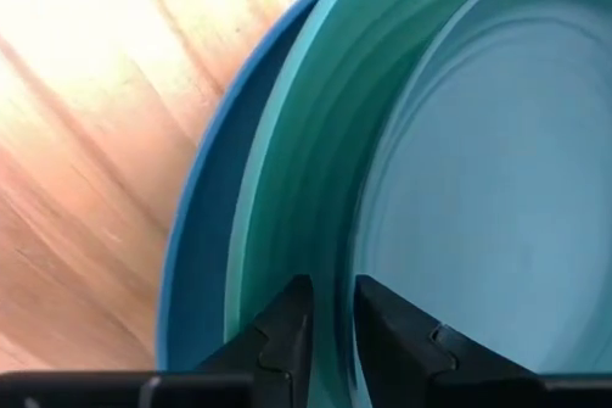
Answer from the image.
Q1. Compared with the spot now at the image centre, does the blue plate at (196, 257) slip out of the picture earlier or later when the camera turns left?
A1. later

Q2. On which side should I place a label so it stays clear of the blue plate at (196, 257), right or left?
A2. right

